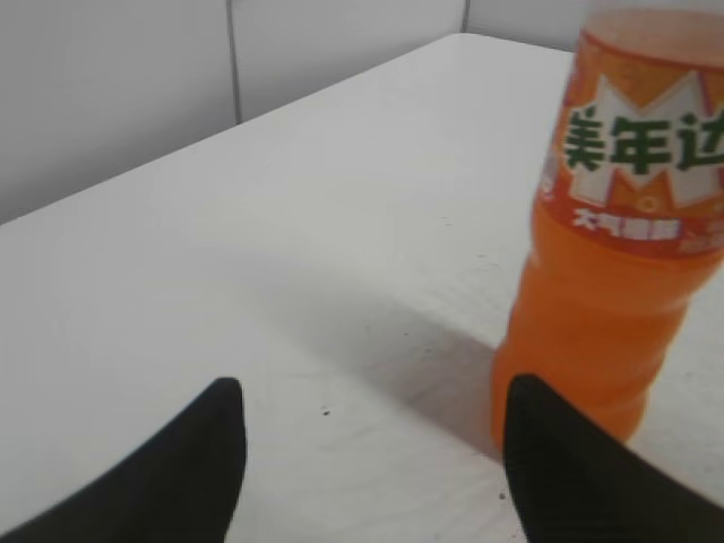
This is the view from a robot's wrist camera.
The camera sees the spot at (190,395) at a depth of 24.2 centimetres.
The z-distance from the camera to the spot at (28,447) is 22.0 centimetres.
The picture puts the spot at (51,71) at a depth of 36.8 centimetres.
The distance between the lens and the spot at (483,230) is 35.3 centimetres.
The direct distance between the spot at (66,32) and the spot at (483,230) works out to 29.9 centimetres.
